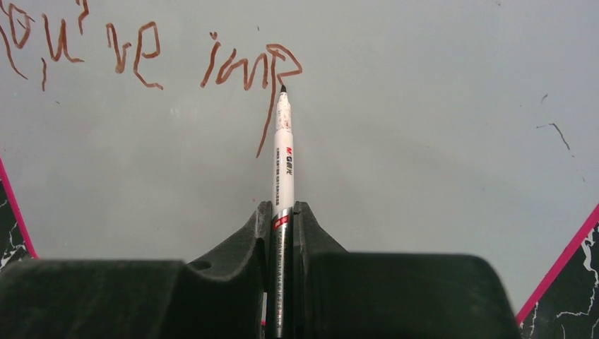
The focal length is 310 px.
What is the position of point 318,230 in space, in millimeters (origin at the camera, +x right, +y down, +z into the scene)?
(6, 19, 102)

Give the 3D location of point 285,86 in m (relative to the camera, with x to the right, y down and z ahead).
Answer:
(-0.009, -0.050, 0.176)

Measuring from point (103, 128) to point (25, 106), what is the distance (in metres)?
0.058

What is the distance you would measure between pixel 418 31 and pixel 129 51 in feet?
0.541

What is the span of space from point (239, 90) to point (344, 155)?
74mm

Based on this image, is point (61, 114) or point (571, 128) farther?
point (61, 114)

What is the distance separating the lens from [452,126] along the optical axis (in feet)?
0.561

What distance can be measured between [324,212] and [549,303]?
0.279 m

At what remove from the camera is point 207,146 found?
7.90 inches

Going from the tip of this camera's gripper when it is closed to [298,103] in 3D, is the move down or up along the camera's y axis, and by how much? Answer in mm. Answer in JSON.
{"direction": "up", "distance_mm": 58}

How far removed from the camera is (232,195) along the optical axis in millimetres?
214

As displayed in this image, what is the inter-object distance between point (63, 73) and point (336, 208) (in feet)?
0.648

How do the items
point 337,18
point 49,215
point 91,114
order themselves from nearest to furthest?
point 337,18 < point 91,114 < point 49,215

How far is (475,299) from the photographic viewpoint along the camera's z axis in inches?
1.25

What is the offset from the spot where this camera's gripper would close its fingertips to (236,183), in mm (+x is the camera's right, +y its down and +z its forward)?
(-35, -10, 60)

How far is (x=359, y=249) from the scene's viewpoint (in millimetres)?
215

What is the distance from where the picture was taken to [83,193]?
0.234 meters

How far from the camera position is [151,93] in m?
0.192

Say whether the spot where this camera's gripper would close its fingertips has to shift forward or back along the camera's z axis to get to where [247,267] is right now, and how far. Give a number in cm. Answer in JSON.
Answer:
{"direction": "back", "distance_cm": 8.0}

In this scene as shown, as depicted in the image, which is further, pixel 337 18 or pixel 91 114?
pixel 91 114

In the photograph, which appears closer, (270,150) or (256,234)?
(256,234)

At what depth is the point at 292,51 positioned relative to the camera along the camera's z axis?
6.61 inches

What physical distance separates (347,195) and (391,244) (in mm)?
48

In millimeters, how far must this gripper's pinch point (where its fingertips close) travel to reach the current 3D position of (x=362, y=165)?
65

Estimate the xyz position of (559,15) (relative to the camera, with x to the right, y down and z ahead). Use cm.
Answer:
(12.2, -7.4, 14.2)

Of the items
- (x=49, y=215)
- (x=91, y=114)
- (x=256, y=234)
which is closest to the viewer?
(x=256, y=234)

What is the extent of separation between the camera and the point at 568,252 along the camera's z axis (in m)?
0.194
